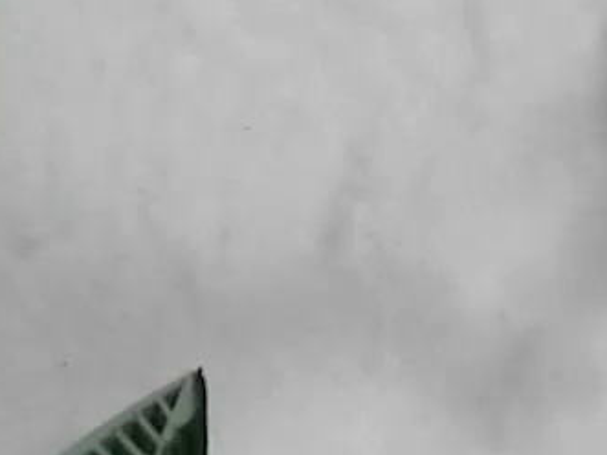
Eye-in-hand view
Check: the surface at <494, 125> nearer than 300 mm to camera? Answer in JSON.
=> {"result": true}
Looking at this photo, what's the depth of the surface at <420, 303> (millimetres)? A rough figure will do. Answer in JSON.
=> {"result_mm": 169}
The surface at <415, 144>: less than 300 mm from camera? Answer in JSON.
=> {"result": true}
